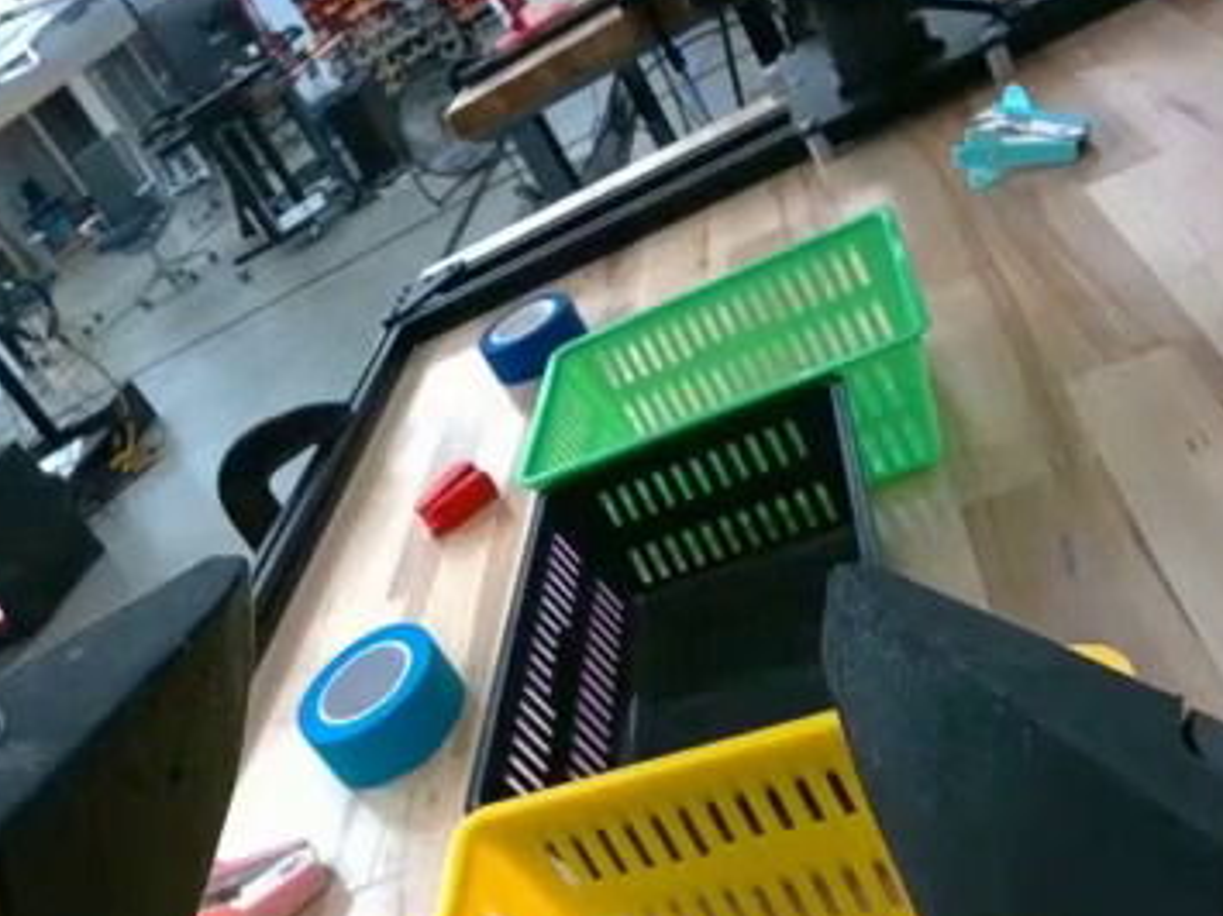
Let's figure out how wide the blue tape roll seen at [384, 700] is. 0.058 m
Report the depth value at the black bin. 0.401 m
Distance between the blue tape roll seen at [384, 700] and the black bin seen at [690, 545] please 0.125 m
